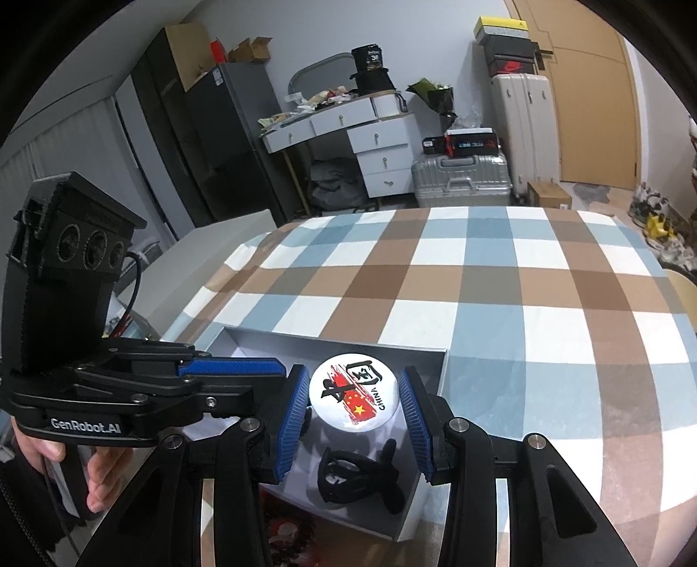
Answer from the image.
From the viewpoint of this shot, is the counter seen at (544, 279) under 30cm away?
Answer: yes
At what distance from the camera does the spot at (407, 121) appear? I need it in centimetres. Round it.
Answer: 126cm.
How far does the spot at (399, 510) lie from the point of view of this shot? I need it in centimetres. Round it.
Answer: I'd estimate 12cm.
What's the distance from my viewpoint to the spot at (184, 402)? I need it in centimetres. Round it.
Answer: Its depth is about 8cm.
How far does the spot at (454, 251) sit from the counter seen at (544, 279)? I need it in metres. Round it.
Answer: They're about 0.12m apart.
